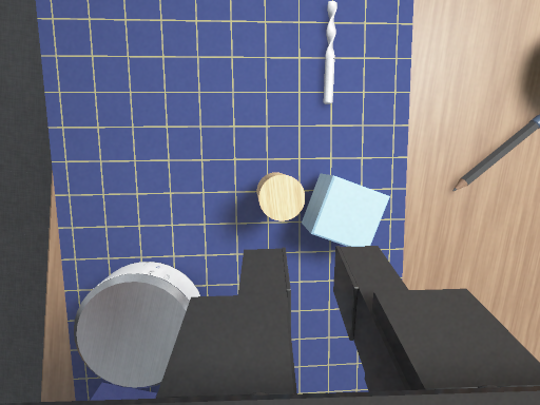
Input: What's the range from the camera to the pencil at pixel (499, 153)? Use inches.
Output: 9.7
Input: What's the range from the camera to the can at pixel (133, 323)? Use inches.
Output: 8.5
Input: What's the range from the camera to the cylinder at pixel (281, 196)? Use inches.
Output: 7.8
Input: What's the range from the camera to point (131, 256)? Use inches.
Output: 9.6
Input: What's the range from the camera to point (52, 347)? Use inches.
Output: 9.8
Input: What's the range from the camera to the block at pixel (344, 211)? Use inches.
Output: 8.2
